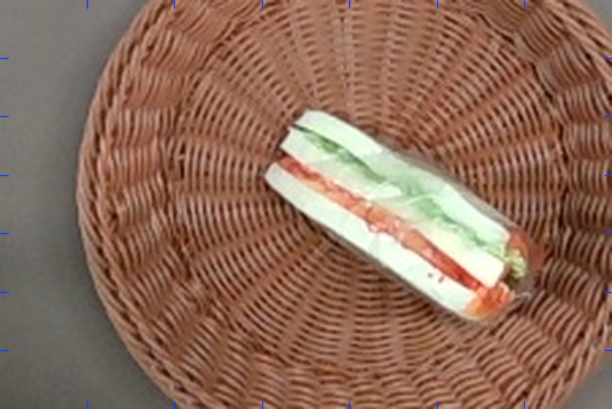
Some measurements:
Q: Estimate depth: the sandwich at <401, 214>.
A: 48.9 cm
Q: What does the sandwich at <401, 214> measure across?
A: 5.2 cm
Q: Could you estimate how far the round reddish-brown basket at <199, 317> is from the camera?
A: 57.4 cm
